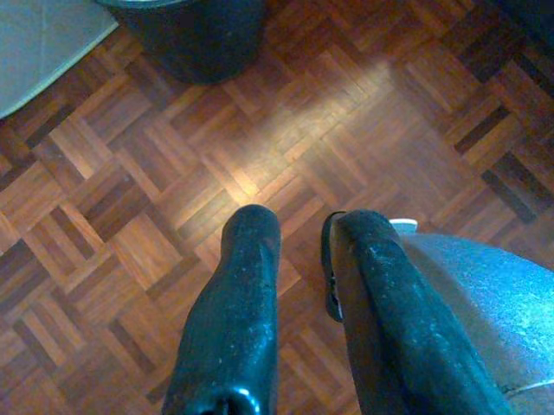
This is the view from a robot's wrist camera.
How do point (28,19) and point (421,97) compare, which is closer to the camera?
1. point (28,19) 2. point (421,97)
1. point (28,19)
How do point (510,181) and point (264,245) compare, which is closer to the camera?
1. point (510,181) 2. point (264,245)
2. point (264,245)
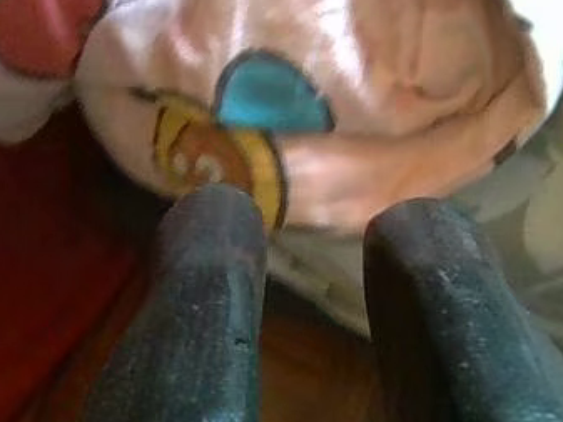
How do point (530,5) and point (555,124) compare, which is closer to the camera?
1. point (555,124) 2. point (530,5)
2. point (530,5)
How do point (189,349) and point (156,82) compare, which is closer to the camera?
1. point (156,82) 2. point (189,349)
2. point (189,349)
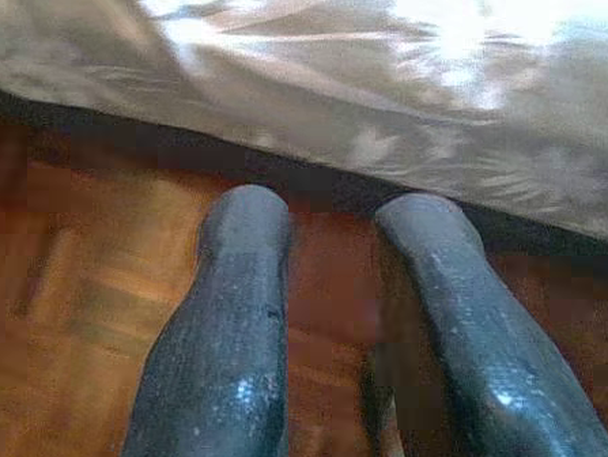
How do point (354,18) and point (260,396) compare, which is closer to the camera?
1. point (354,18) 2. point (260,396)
2. point (260,396)
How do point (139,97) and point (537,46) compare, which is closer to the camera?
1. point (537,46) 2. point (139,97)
1. point (537,46)
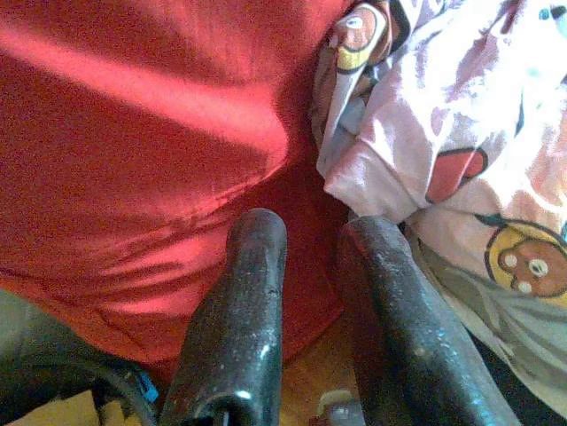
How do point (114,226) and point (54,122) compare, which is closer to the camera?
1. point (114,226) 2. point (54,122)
2. point (54,122)
